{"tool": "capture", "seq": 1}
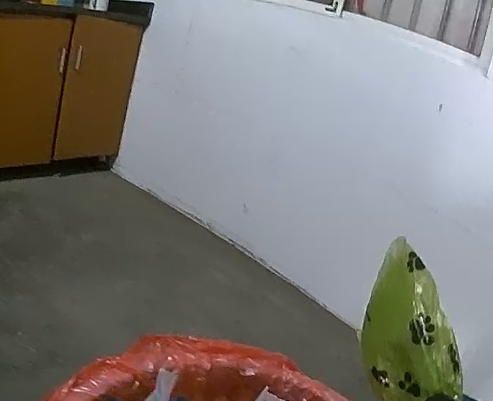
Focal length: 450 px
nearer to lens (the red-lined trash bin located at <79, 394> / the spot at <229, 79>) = red-lined trash bin located at <79, 394>
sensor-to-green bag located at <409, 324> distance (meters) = 0.2
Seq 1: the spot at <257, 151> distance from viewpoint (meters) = 1.6
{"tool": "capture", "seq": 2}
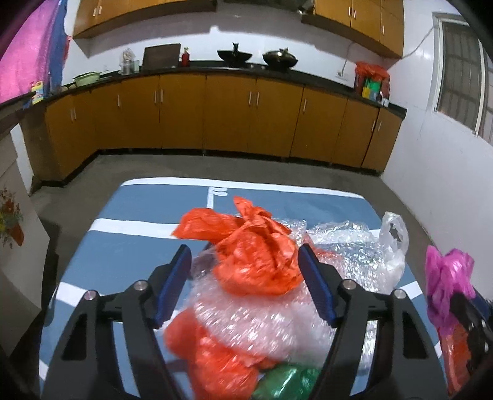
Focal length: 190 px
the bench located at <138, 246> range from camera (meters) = 0.2
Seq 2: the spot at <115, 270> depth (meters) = 0.2
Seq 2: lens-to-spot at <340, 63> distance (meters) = 1.5
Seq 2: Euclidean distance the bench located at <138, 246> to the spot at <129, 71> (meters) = 2.0
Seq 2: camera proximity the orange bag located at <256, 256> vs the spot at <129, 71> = orange bag located at <256, 256>
